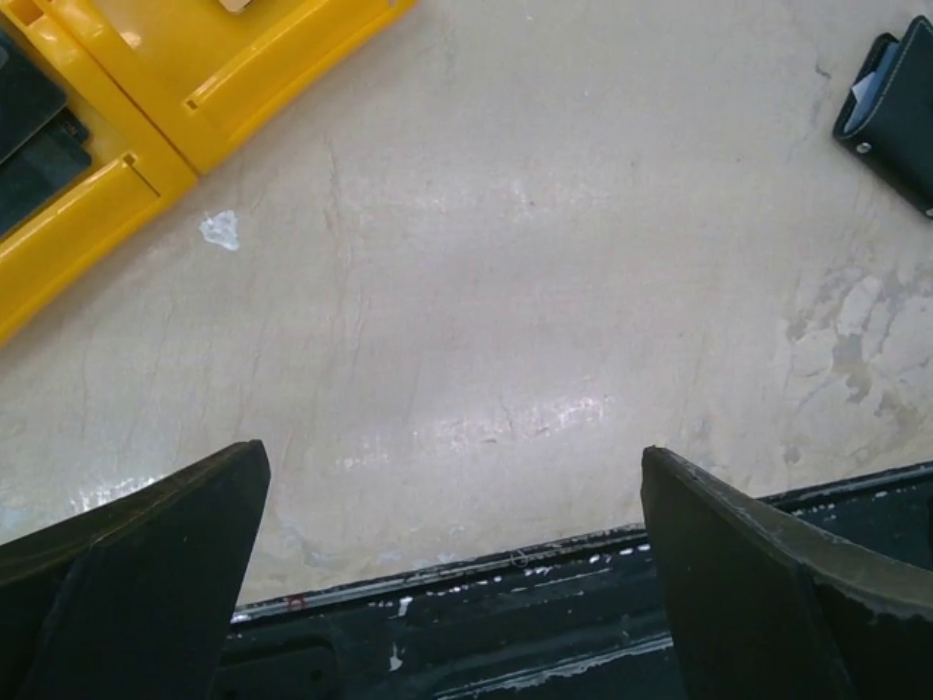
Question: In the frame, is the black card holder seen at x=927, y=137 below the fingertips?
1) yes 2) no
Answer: 2) no

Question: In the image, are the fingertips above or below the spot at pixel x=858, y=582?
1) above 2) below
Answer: 1) above

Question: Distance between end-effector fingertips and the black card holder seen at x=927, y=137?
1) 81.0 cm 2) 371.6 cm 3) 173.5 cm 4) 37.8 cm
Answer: 4) 37.8 cm

